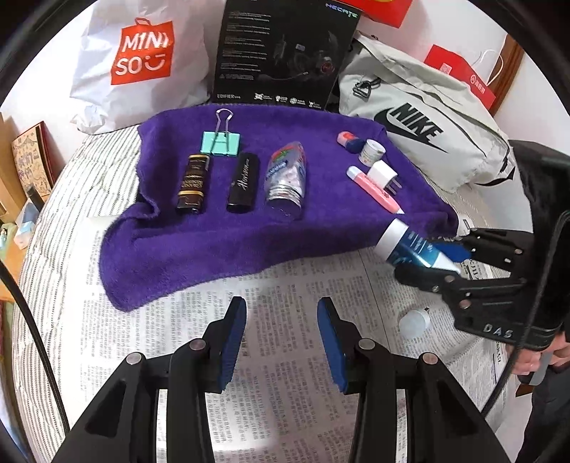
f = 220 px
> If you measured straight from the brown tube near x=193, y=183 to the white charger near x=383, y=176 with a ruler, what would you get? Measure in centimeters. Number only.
21.5
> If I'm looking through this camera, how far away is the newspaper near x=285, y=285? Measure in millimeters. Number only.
168
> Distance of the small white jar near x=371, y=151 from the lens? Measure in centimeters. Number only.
26.1
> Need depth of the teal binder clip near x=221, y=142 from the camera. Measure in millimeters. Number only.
219
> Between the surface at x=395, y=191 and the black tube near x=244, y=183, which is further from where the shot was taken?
surface at x=395, y=191
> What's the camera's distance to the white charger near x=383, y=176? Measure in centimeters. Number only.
23.8
